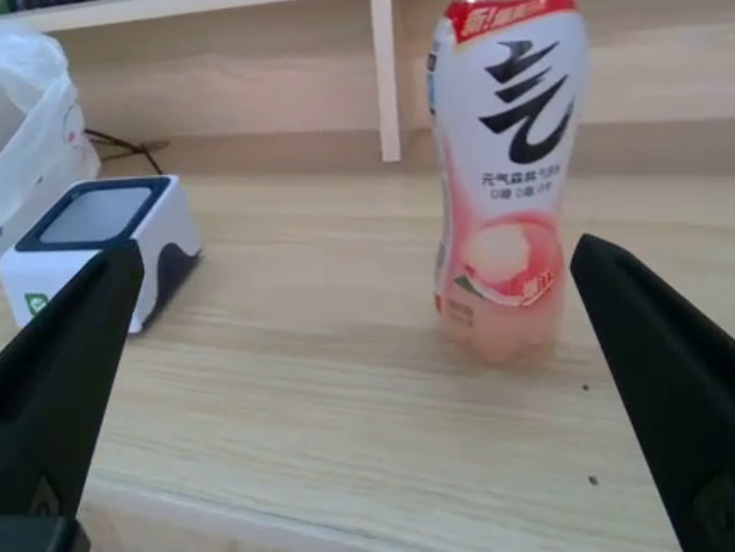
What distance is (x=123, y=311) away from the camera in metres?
0.105

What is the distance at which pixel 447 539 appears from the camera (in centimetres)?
22.5

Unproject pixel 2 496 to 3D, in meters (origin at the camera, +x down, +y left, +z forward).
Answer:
(0.027, 0.045, 0.064)

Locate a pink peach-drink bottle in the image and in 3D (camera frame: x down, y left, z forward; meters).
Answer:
[510, 165], at (-0.046, -0.059, 0.239)

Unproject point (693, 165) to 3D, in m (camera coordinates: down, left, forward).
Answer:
(-0.088, -0.258, 0.463)

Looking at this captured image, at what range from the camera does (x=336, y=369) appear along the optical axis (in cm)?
31.1

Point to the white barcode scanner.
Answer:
(102, 243)

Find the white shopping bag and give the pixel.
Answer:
[2, 126]

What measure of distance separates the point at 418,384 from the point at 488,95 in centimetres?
14.9

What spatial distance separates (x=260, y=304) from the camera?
0.369 meters

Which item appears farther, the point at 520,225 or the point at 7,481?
the point at 520,225

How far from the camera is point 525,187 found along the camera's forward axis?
0.808ft

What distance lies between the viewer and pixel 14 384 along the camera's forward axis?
79mm

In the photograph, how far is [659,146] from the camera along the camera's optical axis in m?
0.500

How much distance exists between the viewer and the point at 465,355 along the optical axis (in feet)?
1.016

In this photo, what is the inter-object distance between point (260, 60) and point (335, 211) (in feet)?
0.890

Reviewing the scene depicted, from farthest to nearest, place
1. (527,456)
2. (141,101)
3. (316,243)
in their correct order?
(141,101), (316,243), (527,456)

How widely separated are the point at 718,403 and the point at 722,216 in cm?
37.4

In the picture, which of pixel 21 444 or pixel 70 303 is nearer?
pixel 21 444

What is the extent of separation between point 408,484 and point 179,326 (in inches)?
7.50
